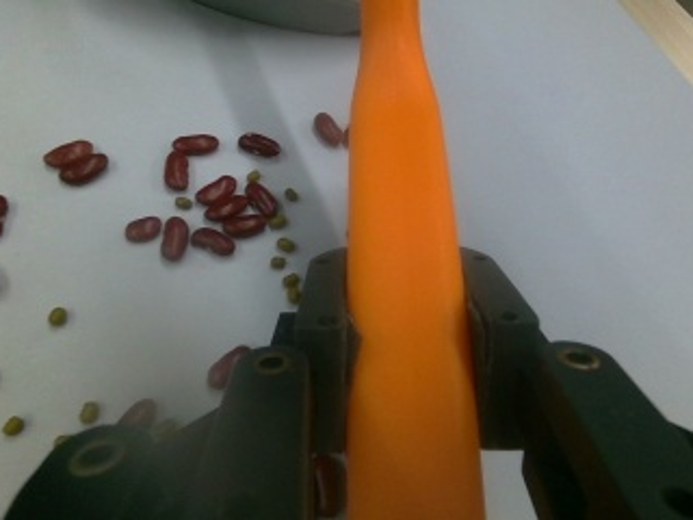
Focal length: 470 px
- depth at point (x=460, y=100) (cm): 21.5
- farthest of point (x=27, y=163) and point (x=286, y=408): point (x=27, y=163)
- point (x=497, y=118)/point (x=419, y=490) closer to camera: point (x=419, y=490)
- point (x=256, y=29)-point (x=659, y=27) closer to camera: point (x=256, y=29)
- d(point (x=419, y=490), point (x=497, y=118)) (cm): 18.4
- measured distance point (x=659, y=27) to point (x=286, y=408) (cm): 39.0
